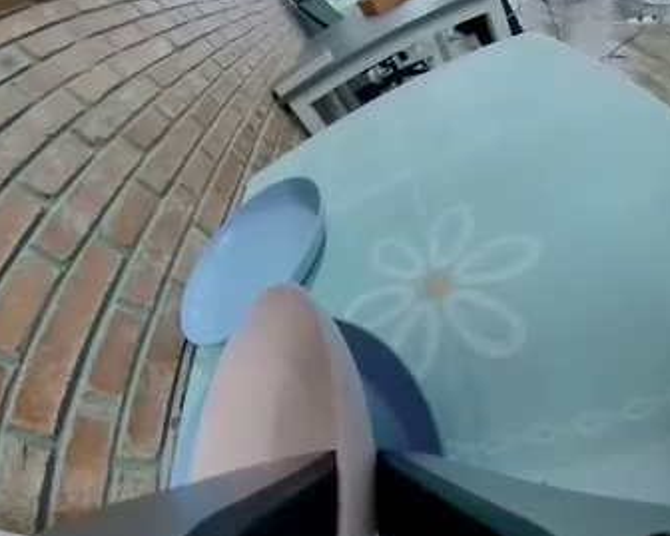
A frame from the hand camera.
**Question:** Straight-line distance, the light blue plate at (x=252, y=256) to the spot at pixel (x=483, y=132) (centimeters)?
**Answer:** Approximately 34 cm.

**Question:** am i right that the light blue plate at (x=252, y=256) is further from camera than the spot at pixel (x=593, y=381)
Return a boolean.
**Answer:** True

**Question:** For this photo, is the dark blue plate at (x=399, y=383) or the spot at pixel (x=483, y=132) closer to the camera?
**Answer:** The dark blue plate at (x=399, y=383).

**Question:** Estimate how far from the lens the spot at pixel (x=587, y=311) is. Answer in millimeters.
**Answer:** Approximately 155 mm.

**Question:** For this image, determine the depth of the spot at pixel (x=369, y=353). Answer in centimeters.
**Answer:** Approximately 23 cm.

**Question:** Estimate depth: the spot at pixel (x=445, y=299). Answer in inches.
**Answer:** Approximately 9 in.

